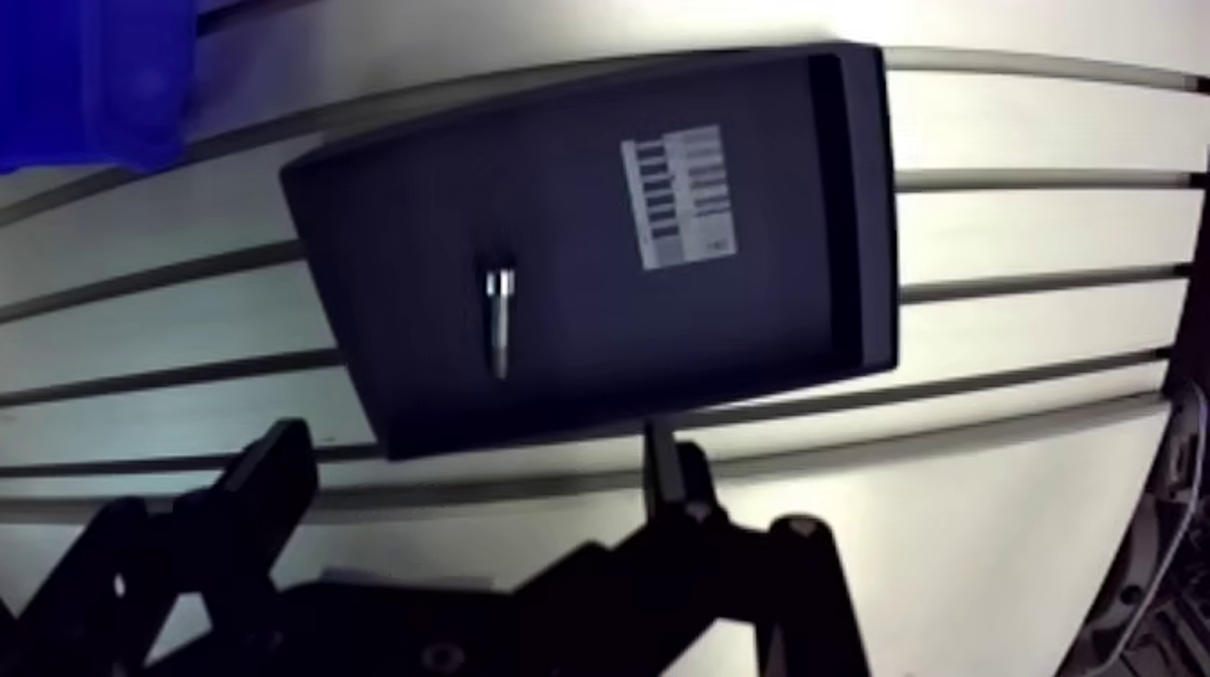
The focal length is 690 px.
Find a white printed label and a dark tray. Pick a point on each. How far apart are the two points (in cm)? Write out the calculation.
White printed label: at (674, 162), depth ≈ 24.0 cm
Dark tray: at (699, 317), depth ≈ 26.9 cm
Offset across the image ≈ 5.6 cm
Depth offset = 26.9 - 24.0 = 2.9 cm
Total distance = √(offset across the image² + depth offset²) = √(5.6² + 2.9²) = 6.3 cm
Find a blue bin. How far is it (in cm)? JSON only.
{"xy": [94, 53], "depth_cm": 15.4}
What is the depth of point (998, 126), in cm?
23.8
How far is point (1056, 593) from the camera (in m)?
0.354
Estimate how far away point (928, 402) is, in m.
0.301
